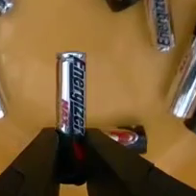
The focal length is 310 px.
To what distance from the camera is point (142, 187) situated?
0.226 feet

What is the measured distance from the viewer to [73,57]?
9.9 cm

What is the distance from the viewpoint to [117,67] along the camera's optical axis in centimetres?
15.0

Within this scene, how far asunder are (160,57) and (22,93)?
6.7 cm

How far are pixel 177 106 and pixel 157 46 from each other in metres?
0.030

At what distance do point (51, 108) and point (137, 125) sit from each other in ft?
0.147

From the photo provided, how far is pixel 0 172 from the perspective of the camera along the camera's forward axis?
0.479 ft

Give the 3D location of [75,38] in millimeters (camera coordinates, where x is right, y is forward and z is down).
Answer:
(-11, 140, -27)

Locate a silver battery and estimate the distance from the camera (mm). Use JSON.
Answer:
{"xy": [70, 91], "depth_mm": 99}

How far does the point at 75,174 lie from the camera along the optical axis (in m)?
0.099

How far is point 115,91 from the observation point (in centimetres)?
15.5

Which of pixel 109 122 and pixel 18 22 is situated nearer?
pixel 18 22

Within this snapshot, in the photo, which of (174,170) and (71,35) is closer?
(71,35)

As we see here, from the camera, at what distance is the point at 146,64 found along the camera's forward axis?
0.152 metres

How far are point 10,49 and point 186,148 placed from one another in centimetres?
10.5

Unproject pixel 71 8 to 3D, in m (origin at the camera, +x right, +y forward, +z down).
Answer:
(-0.012, 0.134, -0.039)

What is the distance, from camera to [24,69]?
142mm

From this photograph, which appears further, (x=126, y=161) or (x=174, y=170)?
(x=174, y=170)
